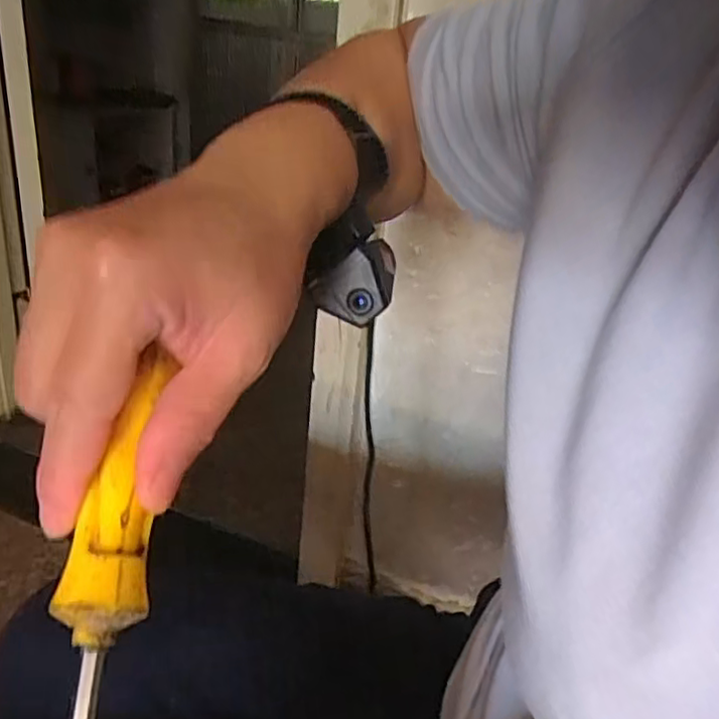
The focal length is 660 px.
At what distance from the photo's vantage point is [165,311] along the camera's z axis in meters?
0.19

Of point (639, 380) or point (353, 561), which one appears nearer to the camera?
point (639, 380)

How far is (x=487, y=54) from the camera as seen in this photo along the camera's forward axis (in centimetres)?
29.6

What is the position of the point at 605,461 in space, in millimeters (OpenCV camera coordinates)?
(79, 33, 213)

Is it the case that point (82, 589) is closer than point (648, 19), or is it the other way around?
point (82, 589)

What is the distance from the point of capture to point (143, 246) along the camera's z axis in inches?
7.37

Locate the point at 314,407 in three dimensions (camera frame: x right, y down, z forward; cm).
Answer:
(-5.3, 5.7, 78.6)

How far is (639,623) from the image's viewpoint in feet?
0.64

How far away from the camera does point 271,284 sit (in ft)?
0.69

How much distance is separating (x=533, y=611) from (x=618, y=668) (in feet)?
0.09

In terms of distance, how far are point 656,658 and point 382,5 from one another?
534mm

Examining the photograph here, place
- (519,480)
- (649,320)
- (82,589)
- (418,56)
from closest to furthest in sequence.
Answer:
(82,589)
(649,320)
(519,480)
(418,56)

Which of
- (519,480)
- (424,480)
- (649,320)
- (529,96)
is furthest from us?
(424,480)

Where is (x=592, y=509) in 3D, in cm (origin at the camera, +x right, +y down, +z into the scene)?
(7.5, 4.8, 21.2)

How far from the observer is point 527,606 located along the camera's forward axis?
21.5cm

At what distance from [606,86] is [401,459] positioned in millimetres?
560

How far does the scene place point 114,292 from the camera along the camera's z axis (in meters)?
0.18

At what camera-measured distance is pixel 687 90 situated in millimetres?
214

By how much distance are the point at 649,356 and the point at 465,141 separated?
146 mm

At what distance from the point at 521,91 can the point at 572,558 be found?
187 millimetres

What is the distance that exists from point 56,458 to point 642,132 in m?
0.21

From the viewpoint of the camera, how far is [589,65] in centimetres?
23.9

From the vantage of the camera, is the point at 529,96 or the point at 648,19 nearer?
the point at 648,19
